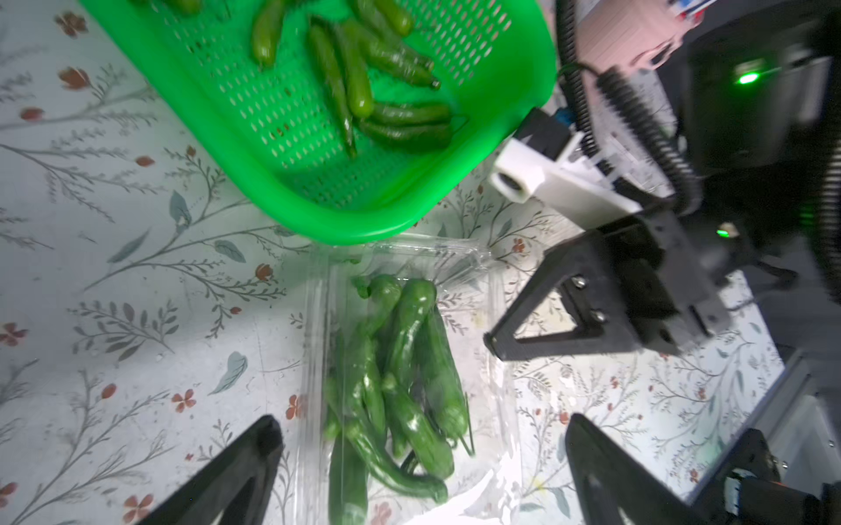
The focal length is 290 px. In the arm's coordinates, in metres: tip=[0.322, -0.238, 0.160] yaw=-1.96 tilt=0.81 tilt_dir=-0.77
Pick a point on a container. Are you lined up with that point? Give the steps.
Container: at (487, 386)
Going straight down, the gripper lands at: (365, 392)
Error right in the picture ≈ 0.123 m
Error up in the picture ≈ -0.007 m (as if seen from straight overhead; perspective puts the point's pixel above the landing spot)
Picture right, in the arm's axes = (cos(yaw), sin(yaw)) = (cos(-1.96), sin(-1.96)) = (-0.379, -0.925)
Picture up, in the arm's axes = (-sin(yaw), cos(yaw)) = (0.925, -0.379)
Move = error right · picture right + error up · picture up = 0.123 · (-0.379, -0.925) + (-0.007) · (0.925, -0.379) = (-0.053, -0.111) m
Target = tip + move = (0.322, -0.238) + (-0.053, -0.111) = (0.269, -0.349) m
Length of the move = √((-0.053)² + (-0.111)²) = 0.123 m
Lined up (within 0.02 m)? 0.123 ≥ 0.02, so no
